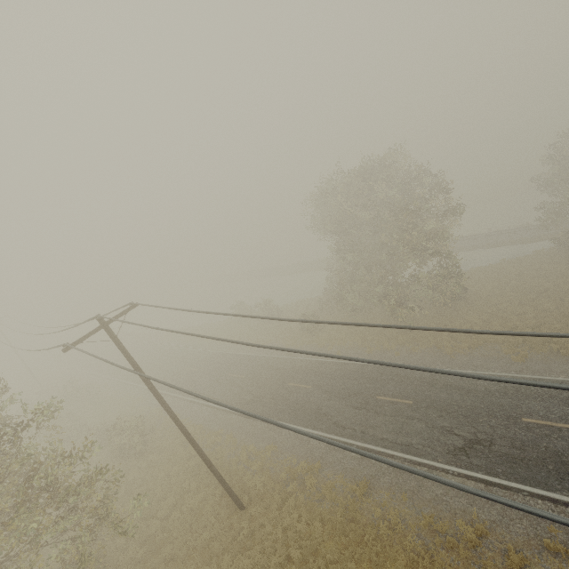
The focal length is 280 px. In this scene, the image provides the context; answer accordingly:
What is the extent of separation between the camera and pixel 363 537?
39.8ft

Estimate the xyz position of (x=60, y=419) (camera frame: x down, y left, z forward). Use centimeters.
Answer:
(1205, 2008, 2545)

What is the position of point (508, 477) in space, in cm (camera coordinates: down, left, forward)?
(825, -957, 1213)

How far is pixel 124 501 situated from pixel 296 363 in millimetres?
15268

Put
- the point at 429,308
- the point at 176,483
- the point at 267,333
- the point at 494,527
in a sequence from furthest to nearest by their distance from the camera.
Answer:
the point at 267,333 → the point at 429,308 → the point at 176,483 → the point at 494,527

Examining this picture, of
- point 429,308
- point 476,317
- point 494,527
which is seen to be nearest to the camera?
point 494,527

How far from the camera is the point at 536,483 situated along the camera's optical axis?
11.6 metres

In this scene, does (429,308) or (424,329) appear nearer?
(424,329)

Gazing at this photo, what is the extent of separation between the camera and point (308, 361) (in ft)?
84.3

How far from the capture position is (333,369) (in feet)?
76.3

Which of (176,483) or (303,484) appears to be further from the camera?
(176,483)

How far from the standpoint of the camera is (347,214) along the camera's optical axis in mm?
24469

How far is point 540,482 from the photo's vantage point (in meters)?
11.6

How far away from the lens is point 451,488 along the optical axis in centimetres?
1262

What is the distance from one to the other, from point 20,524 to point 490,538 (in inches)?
620

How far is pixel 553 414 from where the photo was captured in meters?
13.9

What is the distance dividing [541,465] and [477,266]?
26945 mm

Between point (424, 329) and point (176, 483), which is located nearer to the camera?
point (424, 329)

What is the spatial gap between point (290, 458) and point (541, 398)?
14.0m

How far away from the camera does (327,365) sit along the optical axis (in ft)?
78.8
